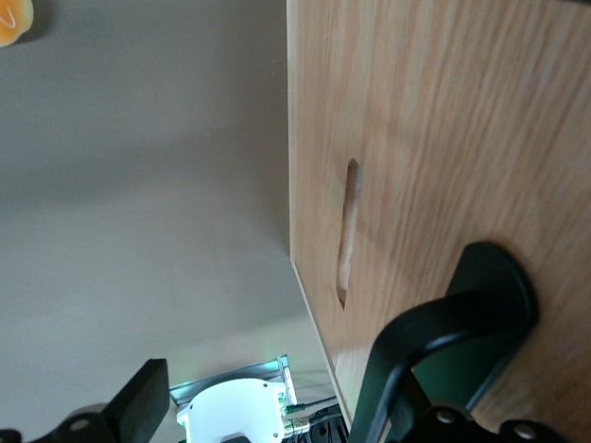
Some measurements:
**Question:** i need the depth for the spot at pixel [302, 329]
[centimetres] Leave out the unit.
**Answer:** 57.1

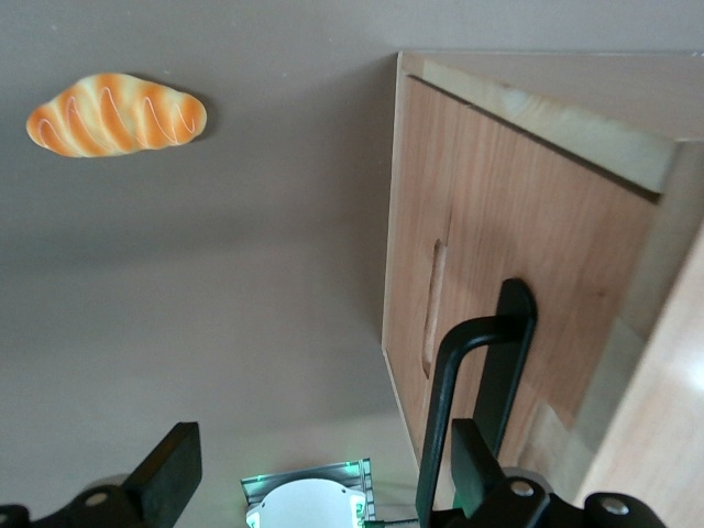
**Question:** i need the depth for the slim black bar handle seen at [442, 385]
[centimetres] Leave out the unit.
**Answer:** 20.1

